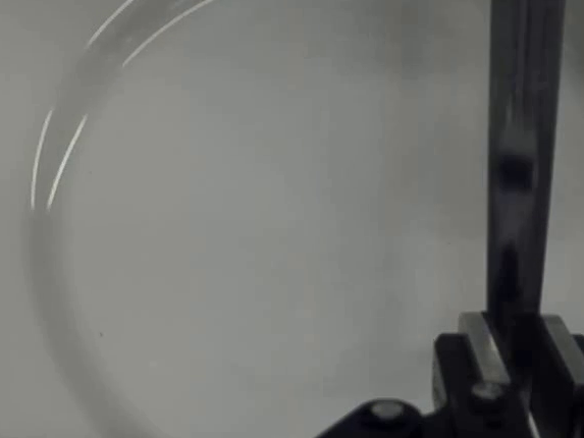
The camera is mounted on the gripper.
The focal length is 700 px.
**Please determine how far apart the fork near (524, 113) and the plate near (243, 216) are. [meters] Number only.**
0.084

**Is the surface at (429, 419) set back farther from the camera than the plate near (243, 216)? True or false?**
False.

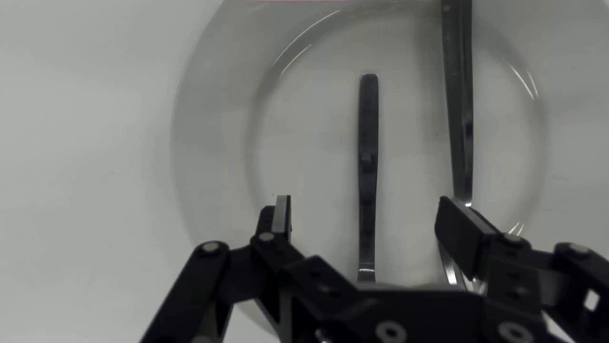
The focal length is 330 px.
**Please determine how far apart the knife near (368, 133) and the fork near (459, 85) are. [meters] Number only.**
0.055

